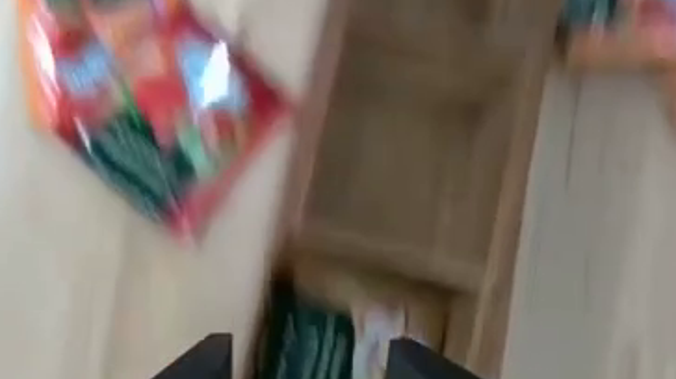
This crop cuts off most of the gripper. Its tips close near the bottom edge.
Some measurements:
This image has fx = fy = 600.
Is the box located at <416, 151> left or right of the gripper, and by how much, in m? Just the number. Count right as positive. +0.049
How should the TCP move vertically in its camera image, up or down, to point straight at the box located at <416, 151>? up
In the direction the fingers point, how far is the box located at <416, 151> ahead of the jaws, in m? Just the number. 0.147
